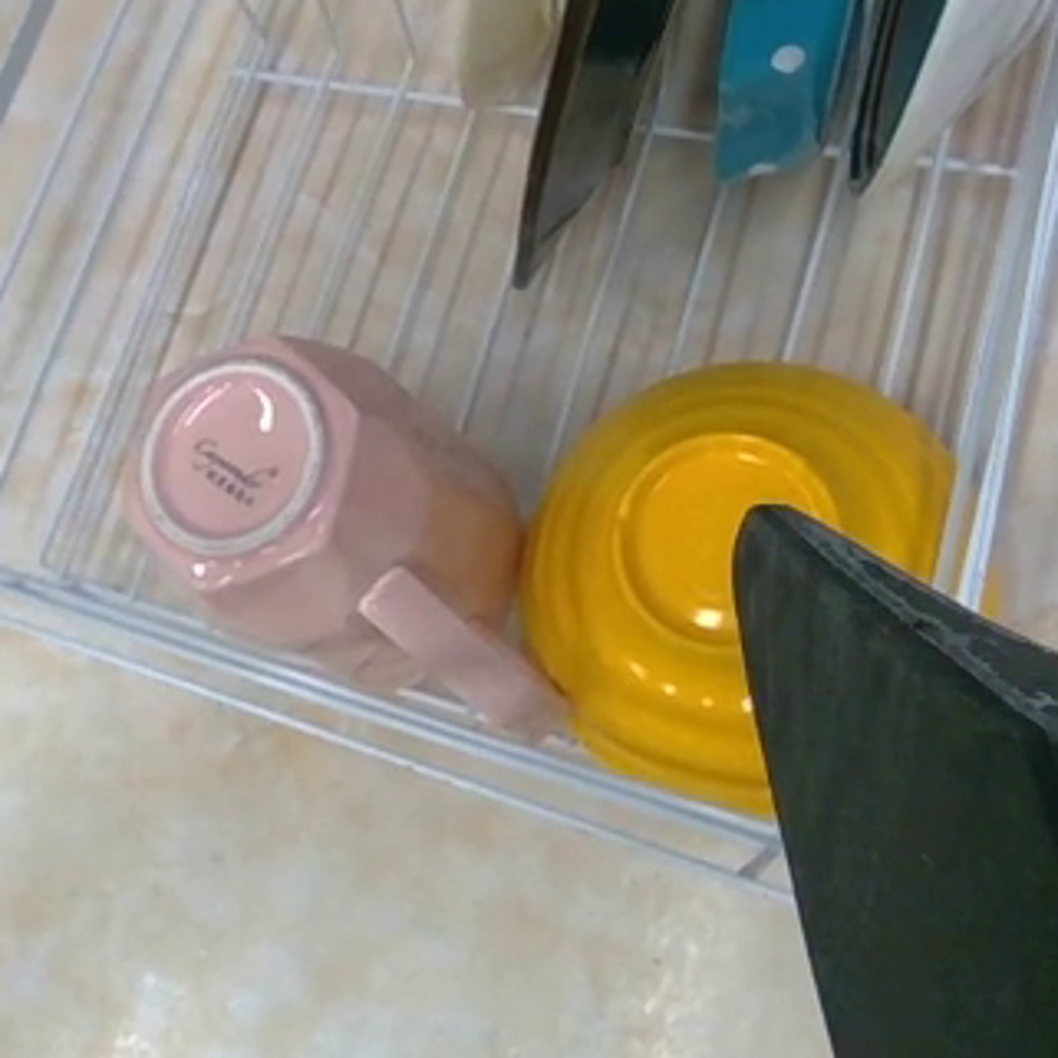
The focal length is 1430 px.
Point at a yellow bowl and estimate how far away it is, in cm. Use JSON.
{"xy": [736, 440], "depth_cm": 35.8}
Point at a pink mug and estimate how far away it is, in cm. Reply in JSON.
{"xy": [318, 505], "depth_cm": 32.5}
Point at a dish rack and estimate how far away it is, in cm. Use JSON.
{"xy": [252, 179], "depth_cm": 53.5}
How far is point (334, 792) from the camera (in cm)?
43.8
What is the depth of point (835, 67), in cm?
33.1
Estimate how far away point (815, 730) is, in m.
0.12
